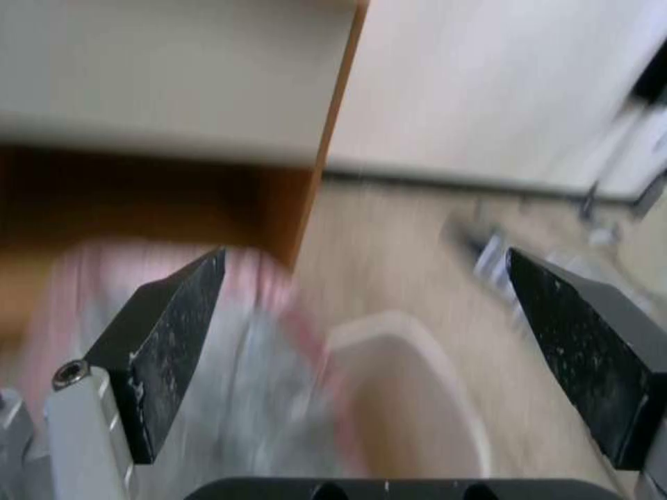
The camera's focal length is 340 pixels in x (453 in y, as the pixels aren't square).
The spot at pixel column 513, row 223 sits 44.6 inches from the camera.
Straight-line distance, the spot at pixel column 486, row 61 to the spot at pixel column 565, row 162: 27.7 inches.
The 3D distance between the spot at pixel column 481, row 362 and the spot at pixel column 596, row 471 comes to 10.2 inches.
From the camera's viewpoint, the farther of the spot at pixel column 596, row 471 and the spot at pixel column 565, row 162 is the spot at pixel column 565, row 162.
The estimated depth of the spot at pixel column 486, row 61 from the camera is 37.0 inches.
